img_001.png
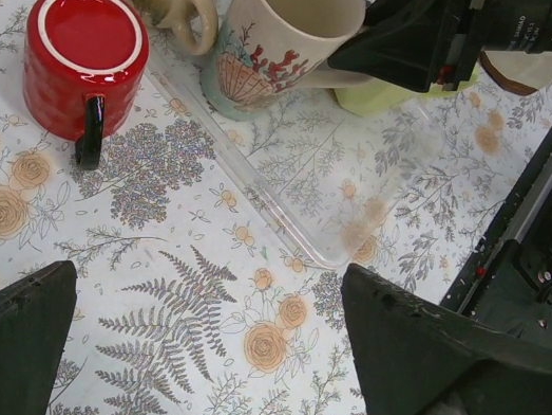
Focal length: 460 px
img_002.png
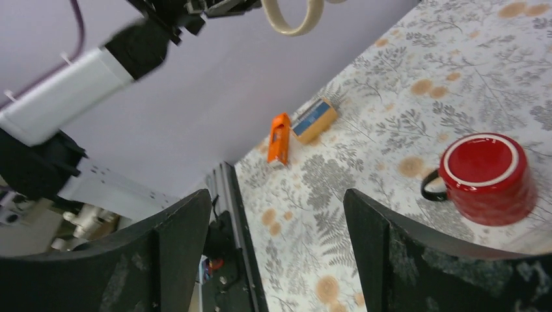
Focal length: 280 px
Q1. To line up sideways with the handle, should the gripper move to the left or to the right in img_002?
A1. right

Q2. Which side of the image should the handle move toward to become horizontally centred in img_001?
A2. right

